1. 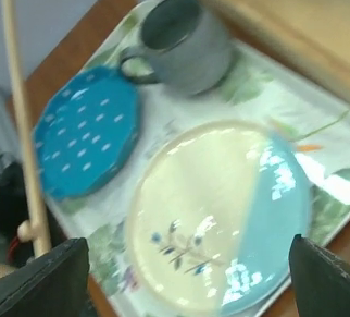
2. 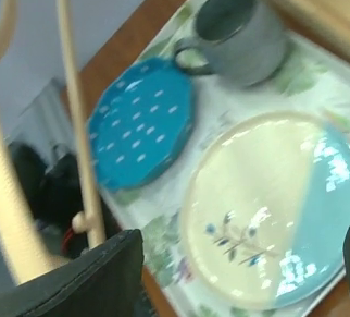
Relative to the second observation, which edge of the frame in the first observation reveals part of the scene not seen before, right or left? right
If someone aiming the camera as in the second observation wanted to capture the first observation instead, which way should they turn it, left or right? right
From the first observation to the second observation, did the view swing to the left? yes
